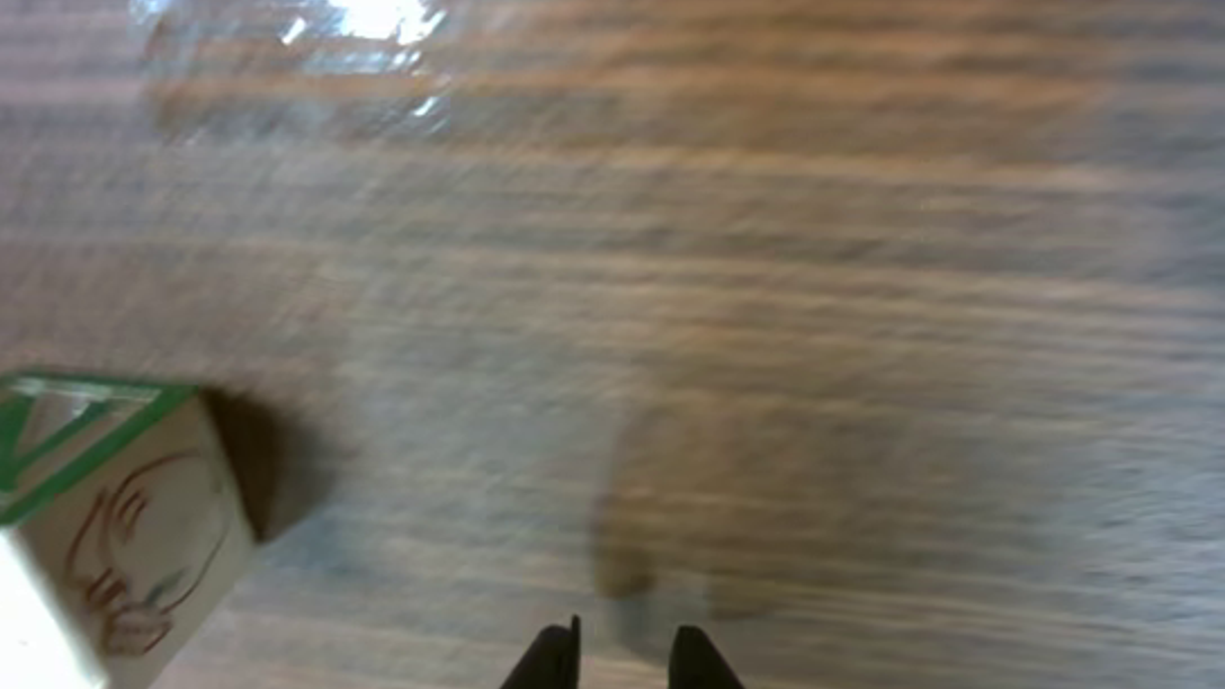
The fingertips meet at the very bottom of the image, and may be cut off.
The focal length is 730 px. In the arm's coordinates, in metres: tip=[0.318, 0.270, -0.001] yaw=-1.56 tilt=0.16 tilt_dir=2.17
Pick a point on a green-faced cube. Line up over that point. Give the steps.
Green-faced cube: at (82, 541)
Going straight down, the gripper lands at: (632, 603)
Offset right in the image ≈ -0.058 m
Offset up in the image ≈ 0.023 m
Image right, in the arm's axes = (cos(yaw), sin(yaw)) = (cos(-1.56), sin(-1.56)) = (0.011, -1.000)
Image up, in the arm's axes = (-sin(yaw), cos(yaw)) = (1.000, 0.011)
Move = offset right × image right + offset up × image up = -0.058 × (0.011, -1.000) + 0.023 × (1.000, 0.011) = (0.022, 0.058) m
Goal = tip + move = (0.318, 0.270) + (0.022, 0.058) = (0.340, 0.328) m
Length of the move = √(0.022² + 0.058²) = 0.062 m
Already lined up (within 0.02 m)? 0.062 ≥ 0.02, so no
